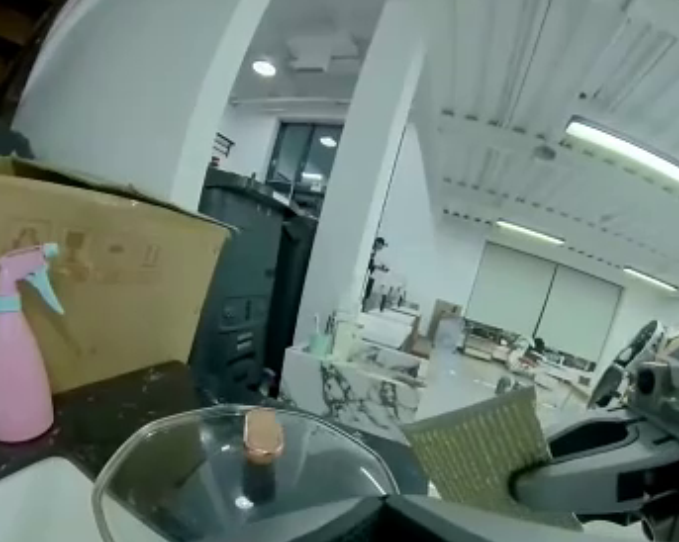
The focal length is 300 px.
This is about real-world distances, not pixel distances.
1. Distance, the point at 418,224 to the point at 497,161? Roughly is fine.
Around 231 centimeters.
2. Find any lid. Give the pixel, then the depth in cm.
232,475, 26 centimeters
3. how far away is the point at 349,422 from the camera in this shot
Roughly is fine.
Around 85 centimeters.
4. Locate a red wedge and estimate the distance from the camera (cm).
I don't see any red wedge in this image.
